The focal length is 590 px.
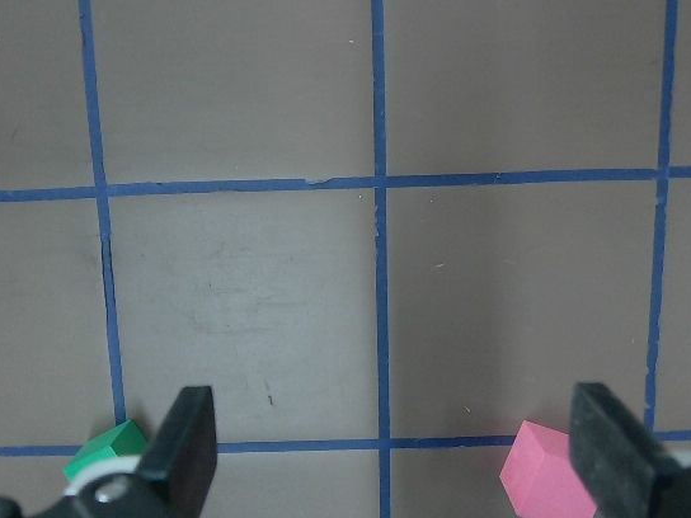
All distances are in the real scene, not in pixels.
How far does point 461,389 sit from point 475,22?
0.313 metres

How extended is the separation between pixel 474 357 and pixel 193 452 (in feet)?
1.404

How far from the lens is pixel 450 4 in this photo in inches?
18.78

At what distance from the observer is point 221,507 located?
553 millimetres

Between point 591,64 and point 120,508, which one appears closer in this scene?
point 120,508

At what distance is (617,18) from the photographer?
18.81 inches

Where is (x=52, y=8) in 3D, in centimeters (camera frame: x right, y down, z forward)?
(-23.8, -20.4, 48.0)

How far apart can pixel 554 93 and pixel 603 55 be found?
0.050 meters

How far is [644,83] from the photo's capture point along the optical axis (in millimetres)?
486

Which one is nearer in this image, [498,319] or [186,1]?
[186,1]

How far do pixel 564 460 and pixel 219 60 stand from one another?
42.9cm

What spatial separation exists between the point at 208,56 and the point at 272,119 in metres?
0.072

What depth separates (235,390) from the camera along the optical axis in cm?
53.3

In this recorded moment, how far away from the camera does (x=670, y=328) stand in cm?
52.0

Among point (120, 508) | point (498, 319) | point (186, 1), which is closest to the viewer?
point (120, 508)

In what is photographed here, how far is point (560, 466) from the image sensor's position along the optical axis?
1.567 ft

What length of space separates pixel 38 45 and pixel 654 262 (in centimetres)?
54.8

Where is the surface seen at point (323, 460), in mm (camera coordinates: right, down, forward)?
(-20, 183, 544)

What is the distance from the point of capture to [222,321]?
52.3cm

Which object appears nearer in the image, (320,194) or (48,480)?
(320,194)

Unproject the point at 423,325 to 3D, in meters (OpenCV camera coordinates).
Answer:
(0.068, 0.058, 0.522)

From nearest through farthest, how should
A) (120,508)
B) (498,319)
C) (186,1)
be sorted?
(120,508) < (186,1) < (498,319)

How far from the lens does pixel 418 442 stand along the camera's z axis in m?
0.540
